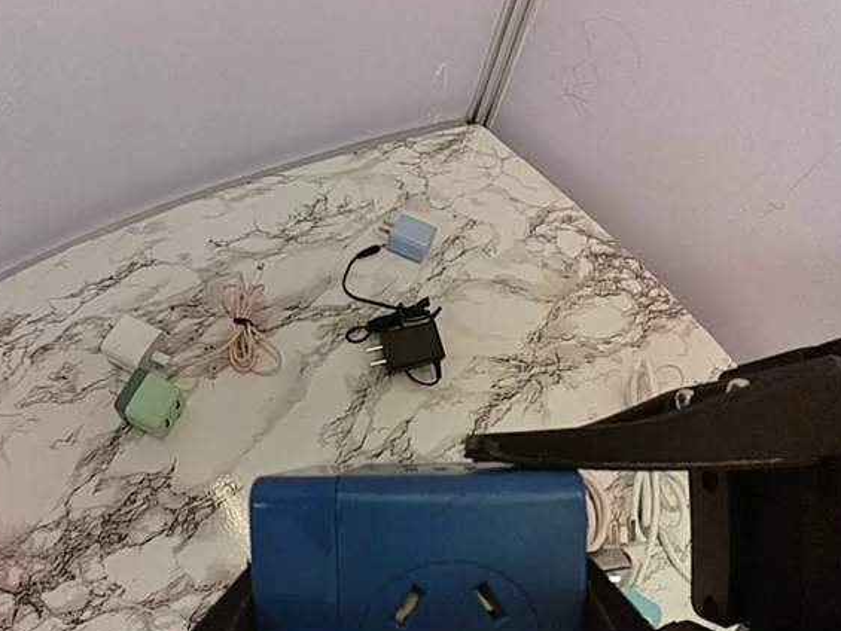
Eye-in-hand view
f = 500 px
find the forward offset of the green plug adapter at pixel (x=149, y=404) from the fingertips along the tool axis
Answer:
23.0 centimetres.
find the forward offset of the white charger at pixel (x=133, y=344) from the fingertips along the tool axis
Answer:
27.1 centimetres.
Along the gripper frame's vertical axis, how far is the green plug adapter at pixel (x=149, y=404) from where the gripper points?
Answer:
11.1 centimetres down.
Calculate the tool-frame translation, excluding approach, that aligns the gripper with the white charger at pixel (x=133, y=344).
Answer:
23.7 centimetres to the left, 8.0 centimetres down.
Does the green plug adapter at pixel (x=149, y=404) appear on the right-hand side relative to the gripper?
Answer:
No.
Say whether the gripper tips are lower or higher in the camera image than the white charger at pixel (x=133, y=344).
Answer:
Lower.
